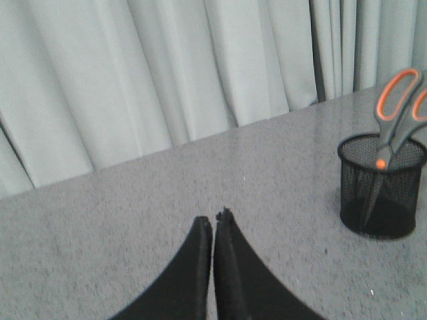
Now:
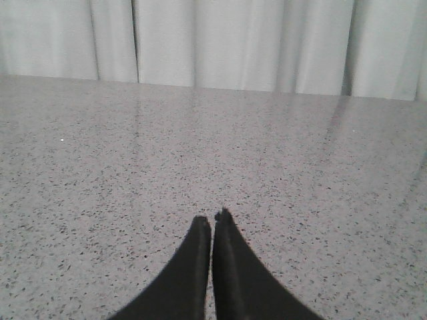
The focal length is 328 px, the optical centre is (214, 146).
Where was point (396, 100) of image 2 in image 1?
[275, 118]
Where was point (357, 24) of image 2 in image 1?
[221, 66]
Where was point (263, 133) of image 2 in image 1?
[168, 216]
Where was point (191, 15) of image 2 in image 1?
[63, 110]
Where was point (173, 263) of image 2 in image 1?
on the gripper
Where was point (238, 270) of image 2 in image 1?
on the gripper
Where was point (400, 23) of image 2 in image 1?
[255, 57]
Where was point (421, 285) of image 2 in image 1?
out of view
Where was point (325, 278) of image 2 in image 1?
out of view
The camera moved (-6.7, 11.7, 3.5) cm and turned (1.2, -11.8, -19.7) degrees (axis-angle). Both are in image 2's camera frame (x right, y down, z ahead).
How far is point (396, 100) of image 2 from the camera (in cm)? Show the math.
Same point in image 1: (275, 118)
Lens distortion: small
Corrected for the turn = (275, 118) rotated by (-1.2, 11.8, 19.7) degrees = (353, 159)
Parallax in y = 159 − 100 = 59 px
Pixels from centre = 159 − 146 = 13 px
Depth = (focal length × move down − pixels from centre × move ahead) ÷ parallax = (328 × 11.7 − 13 × 3.5) ÷ 59 = (3837.6 − 45.5) ÷ 59 = 3792.1 ÷ 59 = 64.3 cm
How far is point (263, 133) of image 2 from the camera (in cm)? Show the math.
Same point in image 1: (168, 216)
Lens distortion: small
Corrected for the turn = (168, 216) rotated by (-1.2, 11.8, 19.7) degrees = (213, 214)
Parallax in y = 214 − 133 = 81 px
Pixels from centre = 214 − 146 = 68 px
Depth = (focal length × move down − pixels from centre × move ahead) ÷ parallax = (328 × 11.7 − 68 × 3.5) ÷ 81 = (3837.6 − 238) ÷ 81 = 3599.6 ÷ 81 = 44.4 cm
